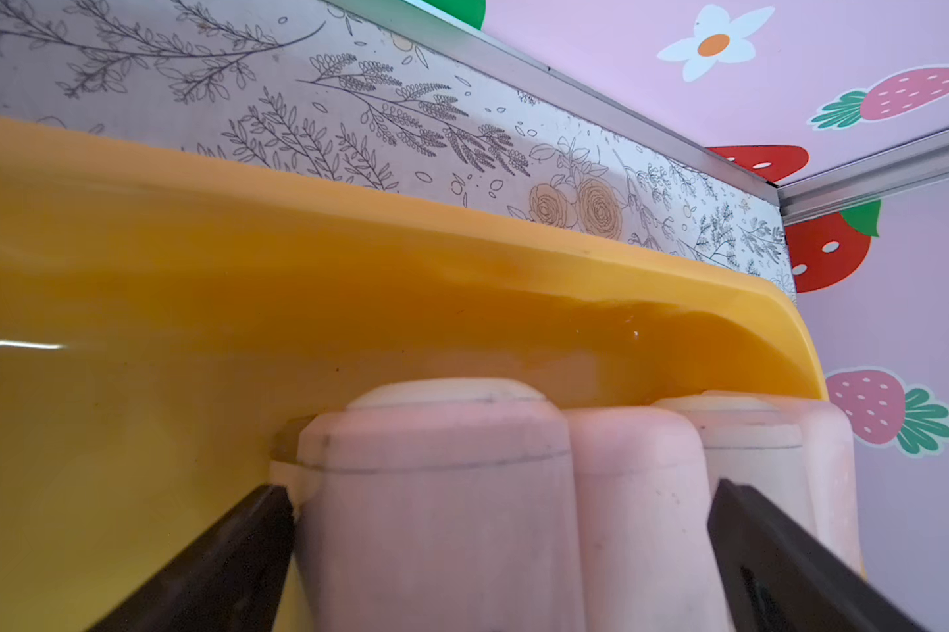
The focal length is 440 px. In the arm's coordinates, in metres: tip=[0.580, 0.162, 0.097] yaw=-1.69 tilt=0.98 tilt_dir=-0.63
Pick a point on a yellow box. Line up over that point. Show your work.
Yellow box: at (149, 287)
Where the gripper would land: (372, 485)
Offset right in the image ≈ -0.072 m
Offset up in the image ≈ 0.046 m
Image right, in the arm's axes = (cos(yaw), sin(yaw)) = (cos(-1.69), sin(-1.69)) = (-0.119, -0.993)
Image up, in the arm's axes = (-sin(yaw), cos(yaw)) = (0.993, -0.119)
Move = offset right · image right + offset up · image up = -0.072 · (-0.119, -0.993) + 0.046 · (0.993, -0.119) = (0.054, 0.066) m
Goal = tip + move = (0.580, 0.162) + (0.054, 0.066) = (0.634, 0.228) m
Distance to move = √(0.054² + 0.066²) = 0.085 m
Lined up already (within 0.02 m)? 0.085 ≥ 0.02, so no
